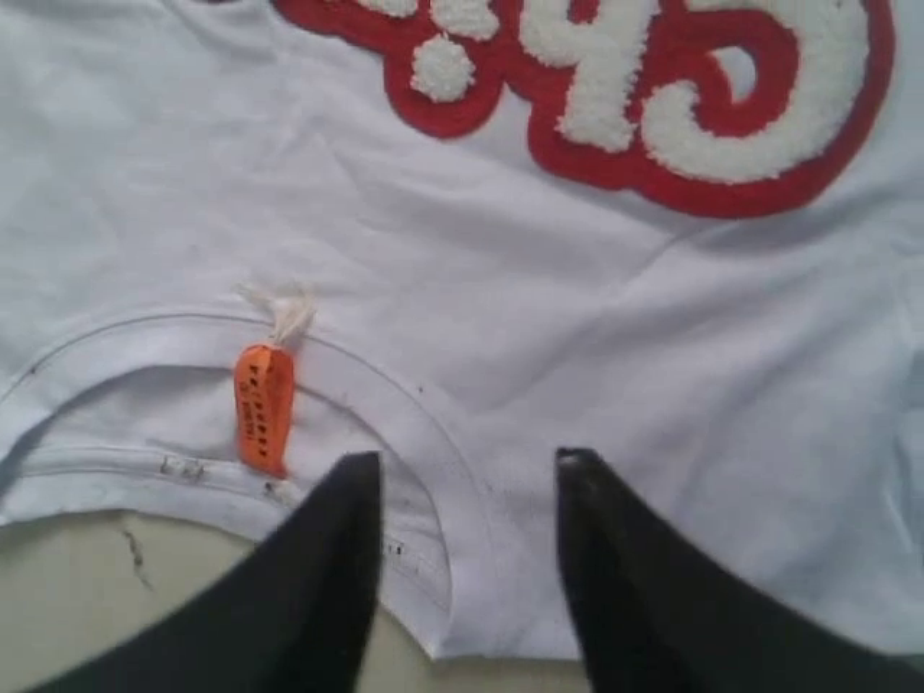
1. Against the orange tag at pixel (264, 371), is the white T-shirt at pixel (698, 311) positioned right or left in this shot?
right
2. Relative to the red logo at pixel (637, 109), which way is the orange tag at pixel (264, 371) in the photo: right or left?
left
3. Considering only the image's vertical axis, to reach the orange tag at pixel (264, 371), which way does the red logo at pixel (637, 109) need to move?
down
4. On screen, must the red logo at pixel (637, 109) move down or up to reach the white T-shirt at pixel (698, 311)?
down
